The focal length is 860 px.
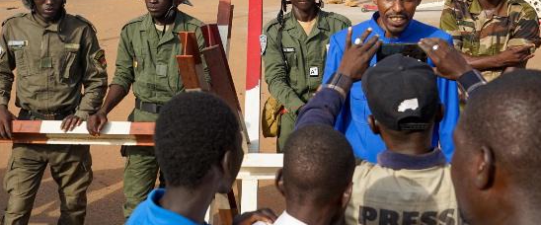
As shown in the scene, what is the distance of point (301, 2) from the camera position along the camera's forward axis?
5.77 m

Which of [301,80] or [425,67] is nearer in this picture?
[425,67]

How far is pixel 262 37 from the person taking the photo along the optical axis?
17.9 ft

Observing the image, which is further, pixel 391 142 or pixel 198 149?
pixel 391 142

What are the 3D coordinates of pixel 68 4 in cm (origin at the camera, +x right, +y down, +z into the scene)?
(-377, -202, 1605)

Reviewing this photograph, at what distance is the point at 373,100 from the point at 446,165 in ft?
1.11

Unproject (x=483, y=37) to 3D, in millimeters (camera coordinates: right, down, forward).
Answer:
(1356, -475, 5456)

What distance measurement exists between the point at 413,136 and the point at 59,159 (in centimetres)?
282

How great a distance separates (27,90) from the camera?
5297 millimetres

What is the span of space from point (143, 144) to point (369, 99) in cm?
232

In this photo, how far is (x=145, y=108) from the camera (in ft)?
18.0

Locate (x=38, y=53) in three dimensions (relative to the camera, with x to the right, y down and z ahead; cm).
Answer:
(-141, -36, 524)

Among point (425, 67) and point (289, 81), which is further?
point (289, 81)

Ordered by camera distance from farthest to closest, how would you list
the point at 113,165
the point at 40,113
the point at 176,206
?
the point at 113,165
the point at 40,113
the point at 176,206

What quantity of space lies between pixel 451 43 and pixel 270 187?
9.83ft

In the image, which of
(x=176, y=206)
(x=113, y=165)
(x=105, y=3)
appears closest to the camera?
(x=176, y=206)

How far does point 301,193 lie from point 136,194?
2.88m

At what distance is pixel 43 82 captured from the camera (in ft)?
17.3

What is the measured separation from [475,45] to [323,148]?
3163 mm

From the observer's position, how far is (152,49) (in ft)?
17.8

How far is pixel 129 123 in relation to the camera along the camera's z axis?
194 inches

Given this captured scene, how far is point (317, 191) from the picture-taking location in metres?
2.55

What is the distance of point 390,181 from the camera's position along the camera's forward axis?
290 cm
